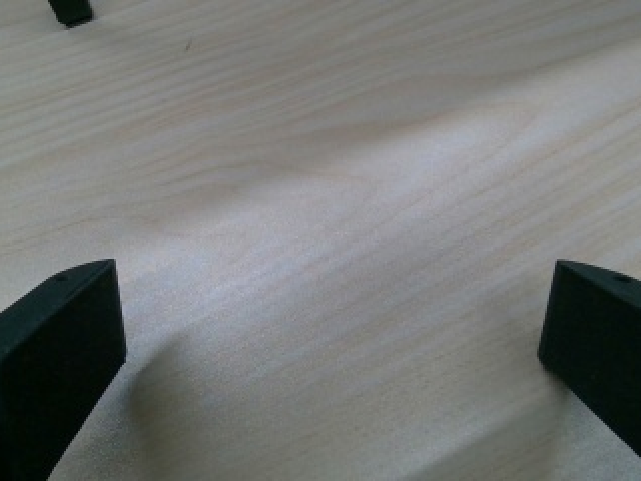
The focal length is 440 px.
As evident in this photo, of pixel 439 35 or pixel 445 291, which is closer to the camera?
pixel 445 291

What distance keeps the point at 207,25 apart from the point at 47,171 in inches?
4.21

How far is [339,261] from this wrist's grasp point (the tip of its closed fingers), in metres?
0.04

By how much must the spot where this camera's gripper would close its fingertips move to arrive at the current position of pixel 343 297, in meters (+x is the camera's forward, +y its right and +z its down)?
(0.029, 0.005, 0.012)

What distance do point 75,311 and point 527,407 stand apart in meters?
0.12

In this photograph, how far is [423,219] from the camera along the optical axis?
0.16 metres

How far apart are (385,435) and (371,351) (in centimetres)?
2.4

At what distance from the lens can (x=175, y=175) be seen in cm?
16.6

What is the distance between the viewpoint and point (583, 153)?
171 millimetres

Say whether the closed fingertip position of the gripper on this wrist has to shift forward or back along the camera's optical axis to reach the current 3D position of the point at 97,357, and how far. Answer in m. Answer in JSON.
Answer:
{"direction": "back", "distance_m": 0.031}

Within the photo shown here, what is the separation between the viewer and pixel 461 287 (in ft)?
0.47

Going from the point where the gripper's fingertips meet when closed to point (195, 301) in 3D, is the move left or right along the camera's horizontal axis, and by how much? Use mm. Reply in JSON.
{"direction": "left", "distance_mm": 44}

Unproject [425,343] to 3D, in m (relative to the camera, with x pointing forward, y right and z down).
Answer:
(0.134, 0.032, 0.031)

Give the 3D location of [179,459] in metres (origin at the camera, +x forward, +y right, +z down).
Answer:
(0.118, -0.039, 0.061)

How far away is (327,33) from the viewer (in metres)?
0.21

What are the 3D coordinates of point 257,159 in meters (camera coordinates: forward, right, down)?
(0.170, -0.025, -0.032)

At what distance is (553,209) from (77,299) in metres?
0.15

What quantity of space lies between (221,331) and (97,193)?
7.8 cm

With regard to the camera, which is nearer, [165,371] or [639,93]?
[165,371]

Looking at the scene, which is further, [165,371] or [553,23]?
[553,23]

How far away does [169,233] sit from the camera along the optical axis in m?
0.15

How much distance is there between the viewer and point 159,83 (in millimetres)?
192

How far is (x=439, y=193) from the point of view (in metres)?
0.16

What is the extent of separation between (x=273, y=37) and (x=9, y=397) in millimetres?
194

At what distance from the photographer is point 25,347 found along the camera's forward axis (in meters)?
0.06
